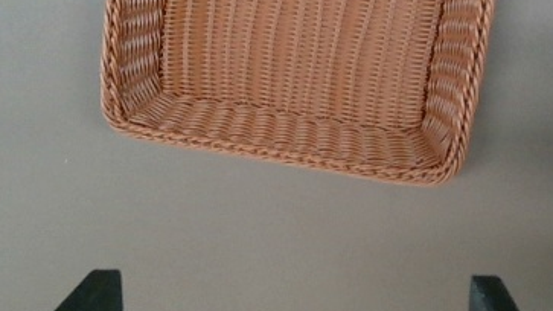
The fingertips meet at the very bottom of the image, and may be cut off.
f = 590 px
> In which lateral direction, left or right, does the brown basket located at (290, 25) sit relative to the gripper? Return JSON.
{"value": "left"}
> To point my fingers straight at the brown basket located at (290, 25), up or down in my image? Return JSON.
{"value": "up"}
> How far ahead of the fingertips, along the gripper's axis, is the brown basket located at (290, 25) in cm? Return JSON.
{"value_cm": 43.4}
